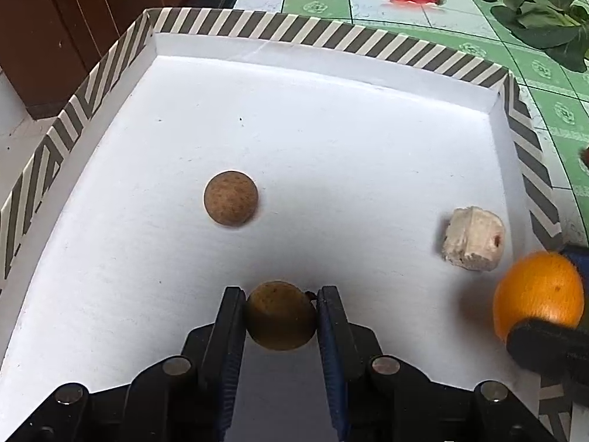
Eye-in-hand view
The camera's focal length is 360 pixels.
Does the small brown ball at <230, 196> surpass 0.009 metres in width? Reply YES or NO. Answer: YES
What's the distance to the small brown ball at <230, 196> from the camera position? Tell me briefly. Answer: Roughly 0.141 metres.
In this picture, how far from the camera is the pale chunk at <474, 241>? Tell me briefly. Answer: I'd say 0.127 metres.
